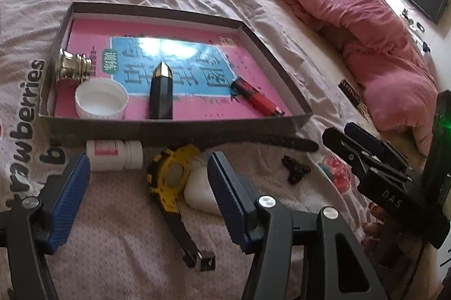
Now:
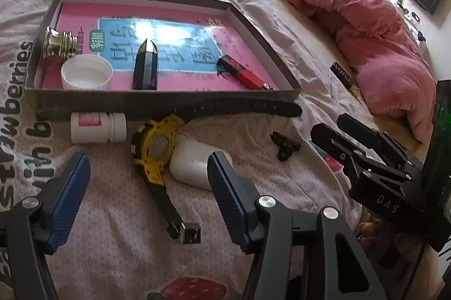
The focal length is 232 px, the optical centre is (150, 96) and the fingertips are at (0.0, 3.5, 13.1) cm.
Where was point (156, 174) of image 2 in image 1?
[171, 202]
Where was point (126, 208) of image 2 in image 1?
[142, 236]
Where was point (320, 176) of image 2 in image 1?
[328, 198]
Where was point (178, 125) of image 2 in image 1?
[194, 153]
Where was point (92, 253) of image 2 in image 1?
[108, 279]
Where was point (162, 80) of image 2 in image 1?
[177, 105]
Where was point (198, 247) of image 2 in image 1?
[211, 273]
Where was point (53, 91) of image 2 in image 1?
[68, 119]
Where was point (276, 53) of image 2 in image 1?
[286, 74]
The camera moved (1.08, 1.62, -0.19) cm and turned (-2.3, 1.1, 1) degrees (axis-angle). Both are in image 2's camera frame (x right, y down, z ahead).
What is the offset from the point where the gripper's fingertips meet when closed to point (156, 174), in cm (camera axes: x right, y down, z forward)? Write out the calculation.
Match in image 1: (171, 202)
Lens distortion: too large to triangulate
Estimated depth ≈ 18.6 cm
Right of the camera ≈ 0.5 cm
Down from the camera ≈ 6.5 cm
Offset = (right, down, depth) - fingertips = (0.5, 6.5, 18.6) - (0.0, 3.5, 13.1) = (0.5, 3.0, 5.5) cm
Would closing now pinch that exact spot? no
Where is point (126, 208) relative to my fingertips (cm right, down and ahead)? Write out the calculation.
Match in image 1: (142, 236)
Lens distortion: too large to triangulate
Estimated depth ≈ 16.2 cm
Right of the camera ≈ -1.8 cm
Down from the camera ≈ 8.5 cm
Offset = (right, down, depth) - fingertips = (-1.8, 8.5, 16.2) - (0.0, 3.5, 13.1) = (-1.8, 5.0, 3.1) cm
Would closing now pinch that exact spot? no
